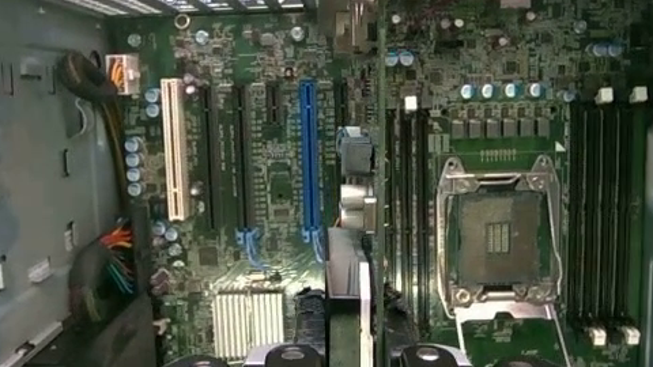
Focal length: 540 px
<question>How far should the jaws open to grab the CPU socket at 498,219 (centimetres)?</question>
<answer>Roughly 7.4 cm.</answer>
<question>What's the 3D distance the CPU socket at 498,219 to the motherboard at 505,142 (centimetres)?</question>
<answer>Roughly 4.8 cm.</answer>
